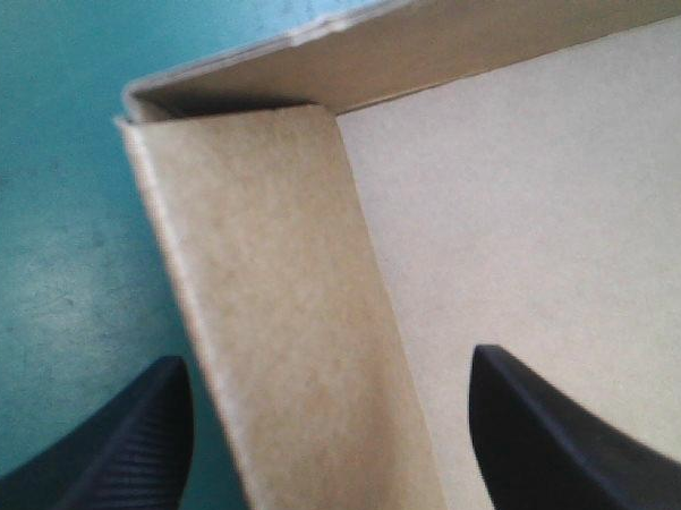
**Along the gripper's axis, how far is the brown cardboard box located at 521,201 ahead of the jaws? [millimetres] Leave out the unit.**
70

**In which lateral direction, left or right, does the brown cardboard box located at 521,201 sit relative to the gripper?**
right

